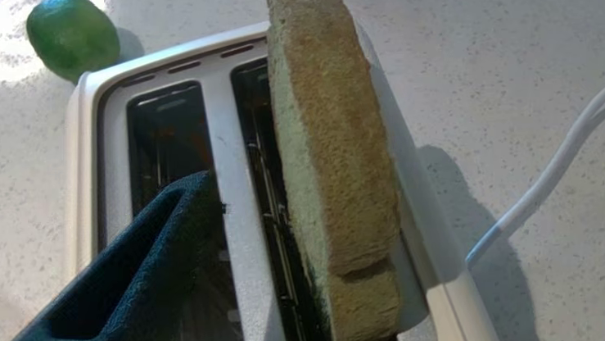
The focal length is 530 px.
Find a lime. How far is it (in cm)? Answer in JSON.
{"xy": [73, 35], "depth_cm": 39.8}
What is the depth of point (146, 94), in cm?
20.6
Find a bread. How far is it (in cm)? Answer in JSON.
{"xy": [338, 170], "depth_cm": 10.4}
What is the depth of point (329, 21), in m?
0.112
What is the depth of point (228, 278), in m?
0.168
